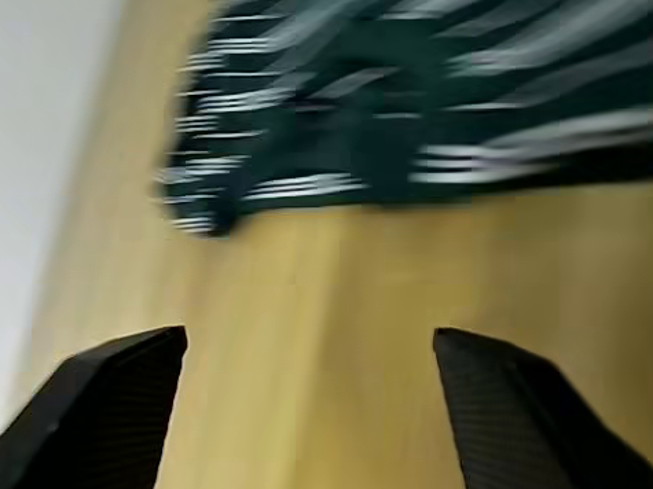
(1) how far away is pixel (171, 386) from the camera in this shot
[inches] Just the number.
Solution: 3.4
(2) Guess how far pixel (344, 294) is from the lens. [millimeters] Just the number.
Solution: 189
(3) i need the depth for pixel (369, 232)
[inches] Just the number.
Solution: 7.6
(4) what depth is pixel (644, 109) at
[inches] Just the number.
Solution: 5.4
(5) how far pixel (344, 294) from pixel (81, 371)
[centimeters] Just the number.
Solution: 13.6
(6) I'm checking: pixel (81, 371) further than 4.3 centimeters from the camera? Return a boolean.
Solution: true
